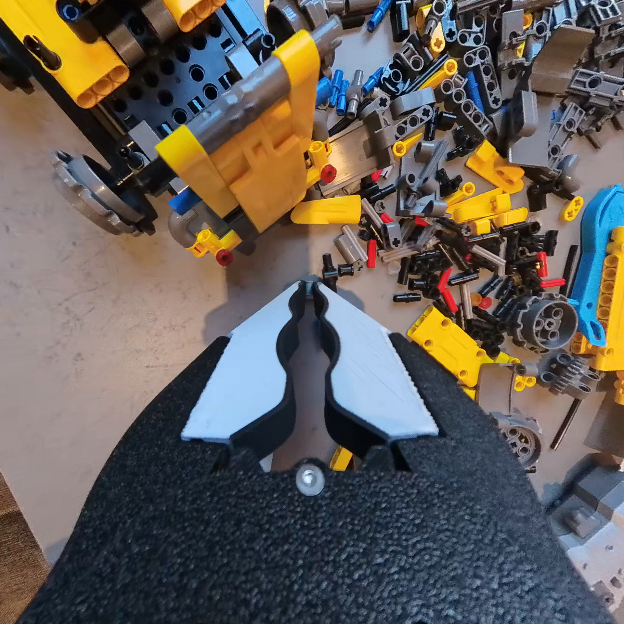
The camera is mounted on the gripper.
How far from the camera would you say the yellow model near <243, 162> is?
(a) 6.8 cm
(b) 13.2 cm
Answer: a
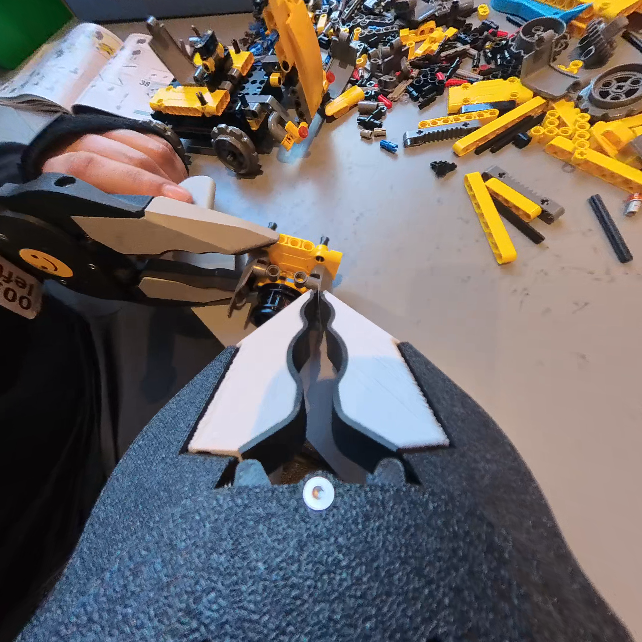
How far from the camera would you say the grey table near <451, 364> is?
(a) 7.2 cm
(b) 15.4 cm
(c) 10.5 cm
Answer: b
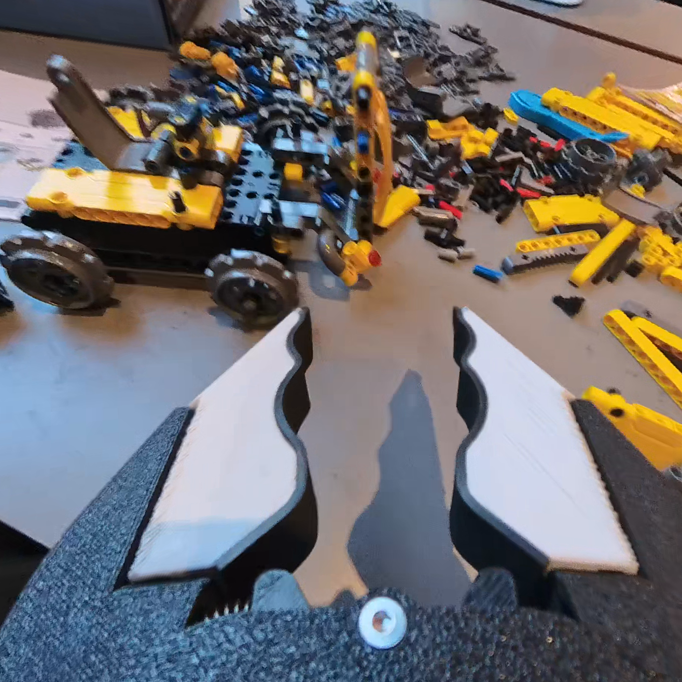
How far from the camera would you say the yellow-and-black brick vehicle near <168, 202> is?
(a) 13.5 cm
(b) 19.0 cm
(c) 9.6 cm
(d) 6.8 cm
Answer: b
